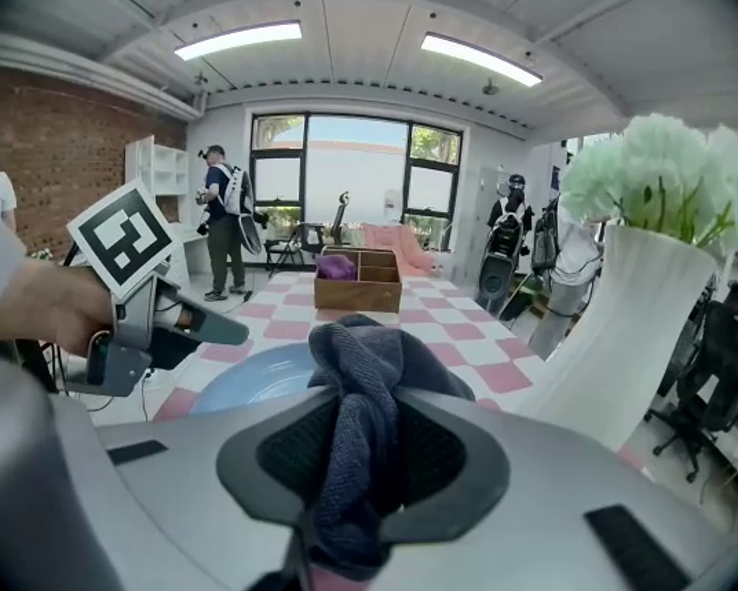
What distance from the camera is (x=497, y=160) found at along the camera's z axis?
2787 millimetres

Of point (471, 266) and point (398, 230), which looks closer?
point (398, 230)

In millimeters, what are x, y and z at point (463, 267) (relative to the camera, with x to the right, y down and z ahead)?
(1471, -424, 3065)

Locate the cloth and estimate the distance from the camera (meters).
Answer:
(360, 413), 0.081 meters

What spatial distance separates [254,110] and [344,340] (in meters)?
4.112

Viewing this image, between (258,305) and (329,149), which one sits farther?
(329,149)

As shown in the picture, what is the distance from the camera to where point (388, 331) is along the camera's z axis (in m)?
0.113

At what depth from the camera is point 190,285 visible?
2.389m

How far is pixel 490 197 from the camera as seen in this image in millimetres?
2637

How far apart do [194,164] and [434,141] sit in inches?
158.71

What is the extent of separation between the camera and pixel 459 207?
3122 mm

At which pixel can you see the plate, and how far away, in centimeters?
(256, 376), 24.2 centimeters

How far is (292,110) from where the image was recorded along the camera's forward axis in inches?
98.56

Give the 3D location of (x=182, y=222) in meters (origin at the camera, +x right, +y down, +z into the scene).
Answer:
(-2.979, -1.137, 2.552)

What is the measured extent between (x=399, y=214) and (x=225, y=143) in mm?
3027

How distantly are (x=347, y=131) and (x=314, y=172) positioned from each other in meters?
0.863

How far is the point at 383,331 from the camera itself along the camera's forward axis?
0.112 m

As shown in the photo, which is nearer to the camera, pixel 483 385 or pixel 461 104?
pixel 483 385

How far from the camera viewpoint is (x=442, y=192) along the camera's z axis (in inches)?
127.53
